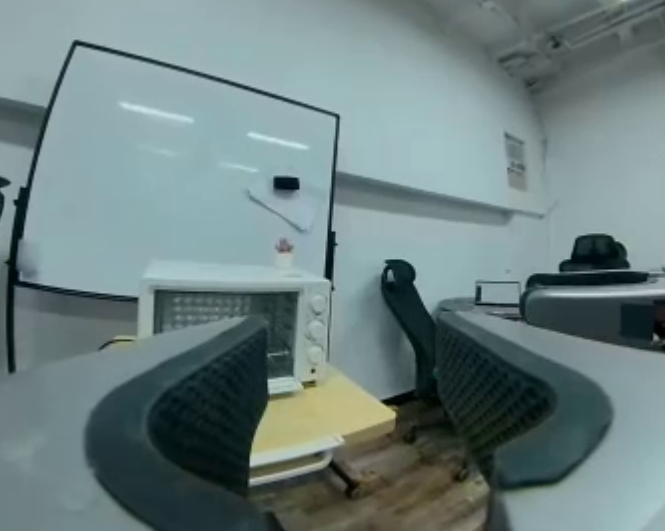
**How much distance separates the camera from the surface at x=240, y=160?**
1.098 m

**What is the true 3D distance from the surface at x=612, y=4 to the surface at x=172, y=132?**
3.477 m

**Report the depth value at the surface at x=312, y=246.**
1.296 m

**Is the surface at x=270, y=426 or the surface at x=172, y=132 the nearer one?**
the surface at x=270, y=426

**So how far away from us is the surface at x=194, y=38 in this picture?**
1.047 m

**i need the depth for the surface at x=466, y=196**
2.047 m

